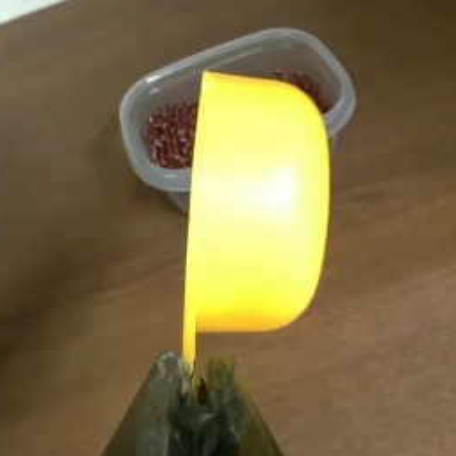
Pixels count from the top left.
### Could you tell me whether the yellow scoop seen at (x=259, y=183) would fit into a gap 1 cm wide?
no

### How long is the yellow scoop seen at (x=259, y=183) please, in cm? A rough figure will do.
Best guess, 5 cm.

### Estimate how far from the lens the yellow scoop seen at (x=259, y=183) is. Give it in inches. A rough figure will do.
About 4 in from the camera.

